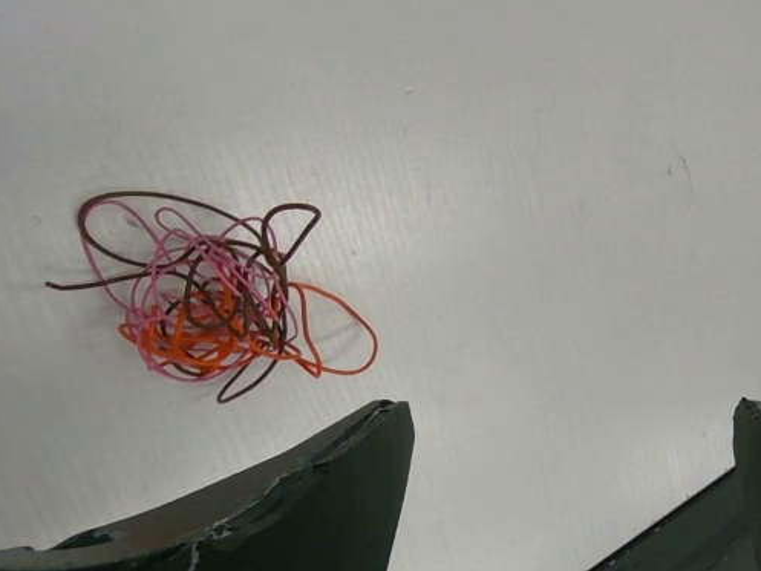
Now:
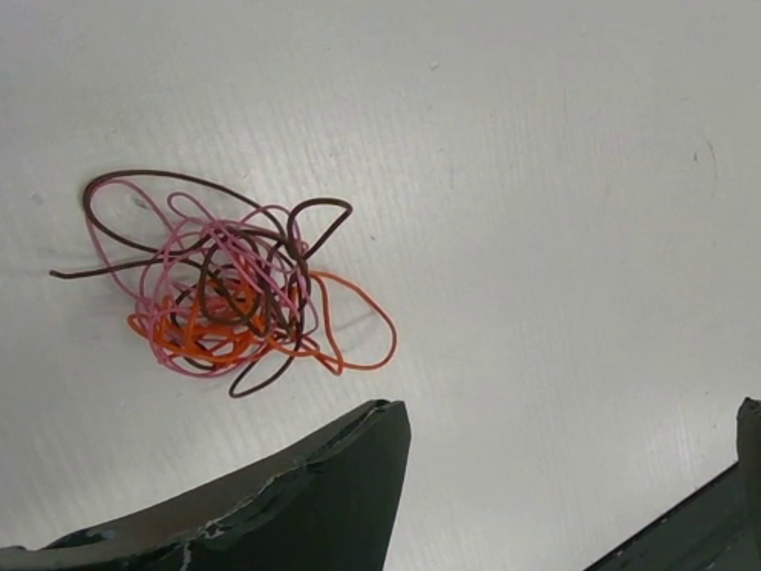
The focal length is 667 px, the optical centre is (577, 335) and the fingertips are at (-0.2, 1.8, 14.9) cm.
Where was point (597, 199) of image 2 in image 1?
[574, 214]
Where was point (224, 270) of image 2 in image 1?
[212, 282]
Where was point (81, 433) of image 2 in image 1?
[78, 439]
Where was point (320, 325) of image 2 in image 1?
[300, 331]
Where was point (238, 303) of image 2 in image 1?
[223, 313]
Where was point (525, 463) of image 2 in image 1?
[513, 470]
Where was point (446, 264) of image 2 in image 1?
[425, 275]
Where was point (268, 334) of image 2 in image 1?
[252, 340]
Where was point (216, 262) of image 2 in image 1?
[202, 274]
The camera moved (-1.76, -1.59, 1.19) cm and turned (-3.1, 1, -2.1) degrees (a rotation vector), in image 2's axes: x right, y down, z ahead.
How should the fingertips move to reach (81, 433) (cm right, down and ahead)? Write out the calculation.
In image 1: (78, 439)
Lens distortion: small
Corrected for the turn = (78, 439) rotated by (3.1, -1, 2.1) degrees = (60, 385)
Shift in y = 385 - 433 = -48 px
Pixels from centre = 385 - 335 = 50 px
Depth = (focal length * move down - pixels from centre * move ahead) / shift = (667 * (-1.59) - 50 * 1.19) / (-48) = (-1060.53 - 59.5) / (-48) = -1120.03 / (-48) = 23.3 cm
Right of the camera: about -17.6 cm
Down from the camera: about 3.5 cm
From the fingertips = (right, down, depth) - fingertips = (-17.6, 3.5, 23.3) - (-0.2, 1.8, 14.9) = (-17.4, 1.7, 8.4) cm
Would the fingertips close on that exact spot? no
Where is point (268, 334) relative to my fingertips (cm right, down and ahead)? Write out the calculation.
In image 1: (252, 340)
Lens distortion: small
Corrected for the turn = (252, 340) rotated by (3.1, -1, 2.1) degrees = (238, 292)
Shift in y = 292 - 334 = -42 px
Pixels from centre = 292 - 335 = -43 px
Depth = (focal length * move down - pixels from centre * move ahead) / shift = (667 * (-1.59) - (-43) * 1.19) / (-42) = (-1060.53 - (-51.17)) / (-42) = -1009.36 / (-42) = 24.0 cm
Right of the camera = (x - centre x) * depth / focal length = (268 - 577) * 24.0 / 667 = -11.1 cm
Down from the camera = (y - centre y) * depth / focal length = (334 - 335) * 24.0 / 667 = 0.0 cm
From the fingertips = (right, down, depth) - fingertips = (-11.1, 0.0, 24.0) - (-0.2, 1.8, 14.9) = (-10.9, -1.8, 9.1) cm
Would the fingertips close on that exact spot? no
